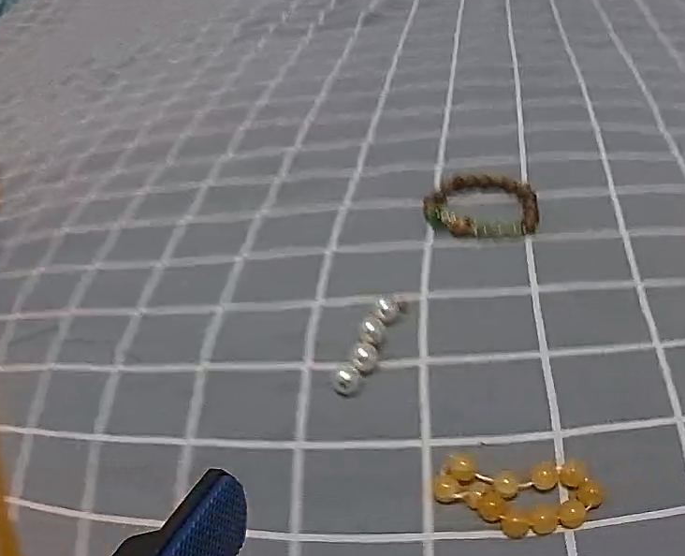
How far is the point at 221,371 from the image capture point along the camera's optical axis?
0.255 m

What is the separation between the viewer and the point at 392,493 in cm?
20.0

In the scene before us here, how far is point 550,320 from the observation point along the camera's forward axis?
0.779 feet

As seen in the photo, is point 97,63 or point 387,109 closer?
point 387,109

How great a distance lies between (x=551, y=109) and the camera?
1.216 ft

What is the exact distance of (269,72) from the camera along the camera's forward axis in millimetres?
497

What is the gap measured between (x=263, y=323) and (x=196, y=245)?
0.083 metres

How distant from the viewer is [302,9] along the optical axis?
61.4 cm

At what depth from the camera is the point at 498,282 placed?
260 millimetres

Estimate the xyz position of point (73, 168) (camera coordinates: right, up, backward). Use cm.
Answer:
(-23.0, 9.2, -44.3)

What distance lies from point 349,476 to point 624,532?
0.103 m

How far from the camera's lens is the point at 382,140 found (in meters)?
0.373

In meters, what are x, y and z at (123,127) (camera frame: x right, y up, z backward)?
(-0.200, 0.132, -0.476)

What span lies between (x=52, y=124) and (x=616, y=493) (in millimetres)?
597

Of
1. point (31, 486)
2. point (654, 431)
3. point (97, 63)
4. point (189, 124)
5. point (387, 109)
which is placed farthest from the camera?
point (97, 63)

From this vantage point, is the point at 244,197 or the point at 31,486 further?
the point at 244,197

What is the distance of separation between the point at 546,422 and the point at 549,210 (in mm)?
130

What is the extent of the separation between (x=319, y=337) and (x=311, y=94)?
0.843 ft

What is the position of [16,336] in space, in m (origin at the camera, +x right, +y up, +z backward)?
(-0.199, -0.030, -0.306)

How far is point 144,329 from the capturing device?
0.934 ft

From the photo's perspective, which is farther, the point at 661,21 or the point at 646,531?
the point at 661,21

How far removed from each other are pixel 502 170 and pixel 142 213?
0.228 m

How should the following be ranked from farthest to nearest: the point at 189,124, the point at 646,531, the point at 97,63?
the point at 97,63, the point at 189,124, the point at 646,531
